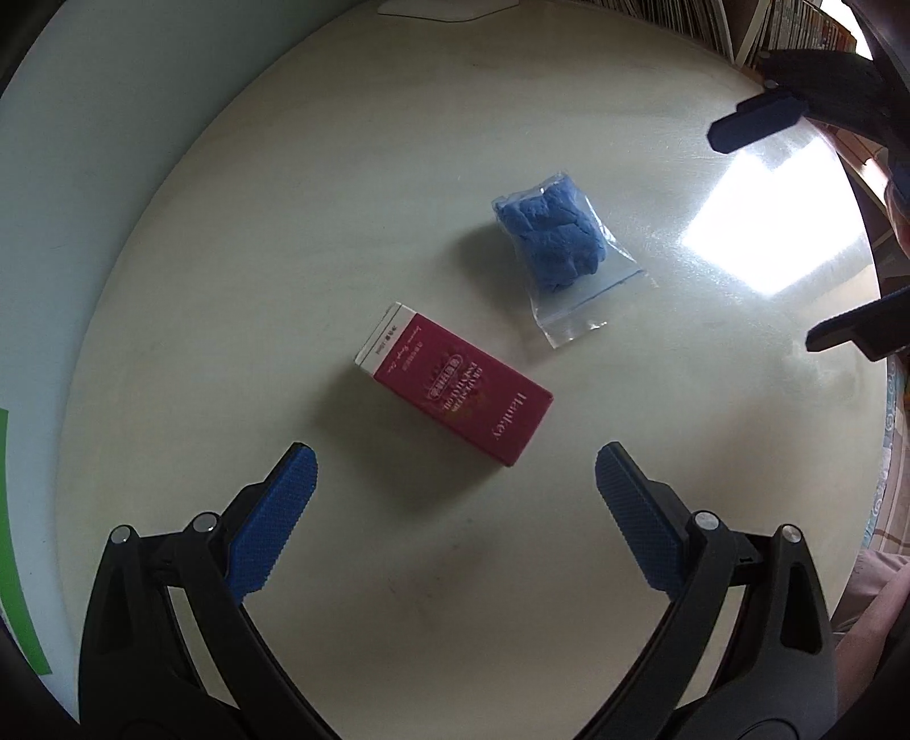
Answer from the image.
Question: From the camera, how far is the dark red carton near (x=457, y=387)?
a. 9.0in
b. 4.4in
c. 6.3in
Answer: b

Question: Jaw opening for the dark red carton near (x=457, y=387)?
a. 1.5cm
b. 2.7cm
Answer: b

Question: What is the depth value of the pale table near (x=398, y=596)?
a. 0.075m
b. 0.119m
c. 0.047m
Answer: b

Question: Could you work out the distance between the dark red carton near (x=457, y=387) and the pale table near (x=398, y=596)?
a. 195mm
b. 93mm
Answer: b

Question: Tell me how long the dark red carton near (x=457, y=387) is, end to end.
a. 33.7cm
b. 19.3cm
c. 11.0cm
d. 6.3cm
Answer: d

